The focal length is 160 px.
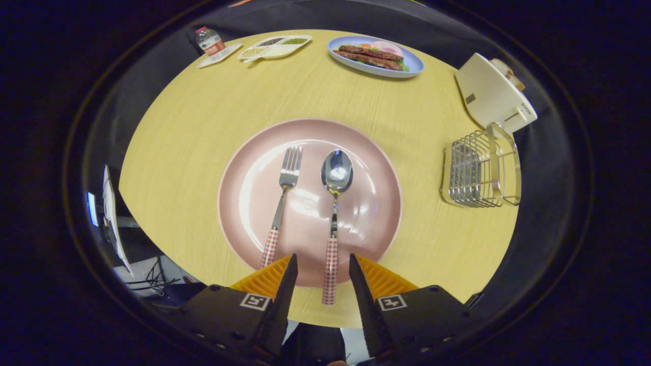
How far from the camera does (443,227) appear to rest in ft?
0.573

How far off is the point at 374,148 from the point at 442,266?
0.692 feet

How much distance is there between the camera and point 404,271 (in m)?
0.164

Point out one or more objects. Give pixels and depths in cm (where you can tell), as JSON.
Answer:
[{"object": "spoon", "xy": [333, 219], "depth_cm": 16.5}, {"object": "cream-coloured toaster", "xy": [491, 94]}, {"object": "white divided tray", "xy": [274, 47]}, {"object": "small bottle", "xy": [209, 40]}, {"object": "tabletop", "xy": [194, 132]}, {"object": "single round pink plate", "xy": [371, 168], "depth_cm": 17.3}]

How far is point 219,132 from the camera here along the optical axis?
0.192 metres

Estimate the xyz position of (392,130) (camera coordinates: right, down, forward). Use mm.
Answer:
(85, -86, 199)

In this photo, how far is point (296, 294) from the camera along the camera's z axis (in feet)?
0.515

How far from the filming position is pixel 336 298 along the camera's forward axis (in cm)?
15.7

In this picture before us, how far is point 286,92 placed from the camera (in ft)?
0.675

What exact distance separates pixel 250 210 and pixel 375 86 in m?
0.280

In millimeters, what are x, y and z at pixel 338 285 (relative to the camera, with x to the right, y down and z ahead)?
(11, 135, 161)

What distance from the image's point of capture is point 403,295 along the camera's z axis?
6.4cm

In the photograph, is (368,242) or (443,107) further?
(443,107)

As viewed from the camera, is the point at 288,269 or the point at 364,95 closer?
the point at 288,269

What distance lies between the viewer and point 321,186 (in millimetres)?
175

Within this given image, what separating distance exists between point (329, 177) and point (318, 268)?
0.372 feet

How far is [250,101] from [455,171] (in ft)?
1.030

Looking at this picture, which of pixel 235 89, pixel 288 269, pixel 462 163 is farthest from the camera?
pixel 235 89
